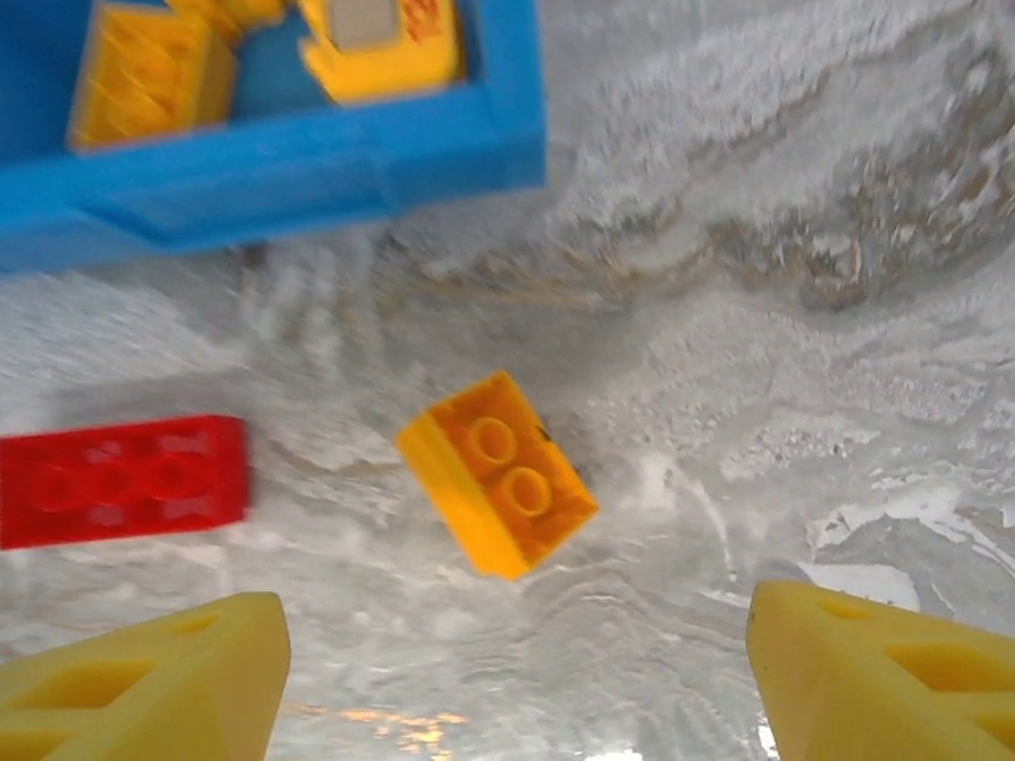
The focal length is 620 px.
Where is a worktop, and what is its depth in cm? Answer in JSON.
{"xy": [825, 317], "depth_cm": 18.8}
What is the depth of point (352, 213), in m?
0.17
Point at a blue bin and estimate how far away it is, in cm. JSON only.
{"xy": [317, 175], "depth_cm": 15.3}
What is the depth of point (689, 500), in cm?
18.4
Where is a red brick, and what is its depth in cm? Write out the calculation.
Location: (119, 479)
Opposite edges: (117, 425), (128, 536)
Size in pixels = √((128 - 117)² + (536 - 425)²) = 112 px
Real size ≈ 3.1 cm
Depth = focal length × real size / size in pixels = 620 × 3.1 / 112 = 17.2 cm
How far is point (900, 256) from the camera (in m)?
0.19
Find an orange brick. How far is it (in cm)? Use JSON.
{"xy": [497, 471], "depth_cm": 16.1}
